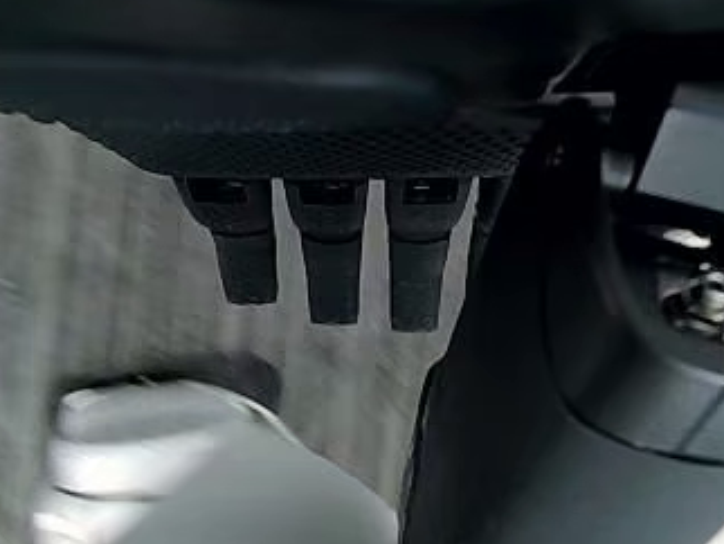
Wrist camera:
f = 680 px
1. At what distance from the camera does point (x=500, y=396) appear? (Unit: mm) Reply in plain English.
Along the camera's viewing axis, point (x=500, y=396) is 73 mm out.
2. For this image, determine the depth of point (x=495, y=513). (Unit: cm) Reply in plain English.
Point (x=495, y=513) is at a depth of 8.0 cm.
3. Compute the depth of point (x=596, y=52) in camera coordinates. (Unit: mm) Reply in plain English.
Point (x=596, y=52) sits 59 mm from the camera.
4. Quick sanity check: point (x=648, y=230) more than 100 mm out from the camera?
no
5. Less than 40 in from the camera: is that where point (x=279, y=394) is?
yes
